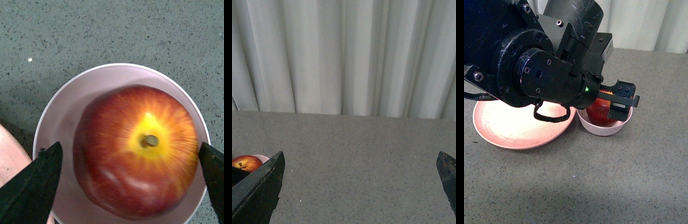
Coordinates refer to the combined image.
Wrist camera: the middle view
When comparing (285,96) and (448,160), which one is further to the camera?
(285,96)

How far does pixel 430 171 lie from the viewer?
1.538 feet

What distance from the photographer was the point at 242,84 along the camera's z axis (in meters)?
0.651

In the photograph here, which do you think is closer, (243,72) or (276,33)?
(276,33)

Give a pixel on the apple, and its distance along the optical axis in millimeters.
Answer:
(246,163), 406 millimeters

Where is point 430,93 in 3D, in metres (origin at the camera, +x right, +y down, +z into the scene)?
(0.313, -0.068, 0.674)

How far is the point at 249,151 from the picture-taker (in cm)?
52.7

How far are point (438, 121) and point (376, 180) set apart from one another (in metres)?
0.383

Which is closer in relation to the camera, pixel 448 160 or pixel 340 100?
pixel 448 160

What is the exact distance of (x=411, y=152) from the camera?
53.0 cm

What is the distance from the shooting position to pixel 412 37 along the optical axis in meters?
0.567

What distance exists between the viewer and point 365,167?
0.478 metres

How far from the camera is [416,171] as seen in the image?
0.468 m

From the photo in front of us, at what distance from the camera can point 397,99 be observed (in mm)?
681

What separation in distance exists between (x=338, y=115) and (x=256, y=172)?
62.8 centimetres

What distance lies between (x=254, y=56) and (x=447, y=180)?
670 mm

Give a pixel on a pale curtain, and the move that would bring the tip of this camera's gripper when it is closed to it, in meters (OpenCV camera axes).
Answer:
(341, 56), offset (-0.014, -0.209, 0.526)

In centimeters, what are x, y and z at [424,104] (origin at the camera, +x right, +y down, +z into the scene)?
(30.5, -2.9, 70.6)

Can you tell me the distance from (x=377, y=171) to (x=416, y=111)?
1.231ft
